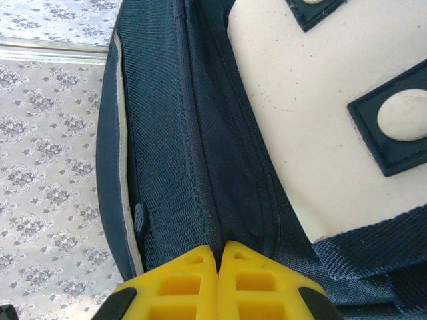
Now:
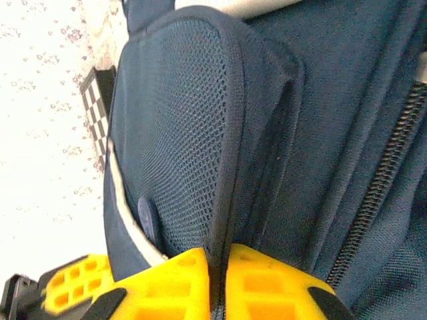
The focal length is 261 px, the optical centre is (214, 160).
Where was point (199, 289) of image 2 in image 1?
on the gripper
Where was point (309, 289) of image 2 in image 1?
on the gripper
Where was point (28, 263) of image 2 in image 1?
out of view
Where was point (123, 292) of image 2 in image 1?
on the gripper
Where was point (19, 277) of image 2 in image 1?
out of view
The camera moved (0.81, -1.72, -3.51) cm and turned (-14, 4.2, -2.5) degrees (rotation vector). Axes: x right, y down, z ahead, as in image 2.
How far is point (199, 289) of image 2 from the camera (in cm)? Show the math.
In image 1: it moves with the camera, so can't triangulate
Estimated depth ≈ 6.3 cm
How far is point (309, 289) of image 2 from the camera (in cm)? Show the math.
In image 1: it moves with the camera, so can't triangulate
Estimated depth ≈ 6.2 cm
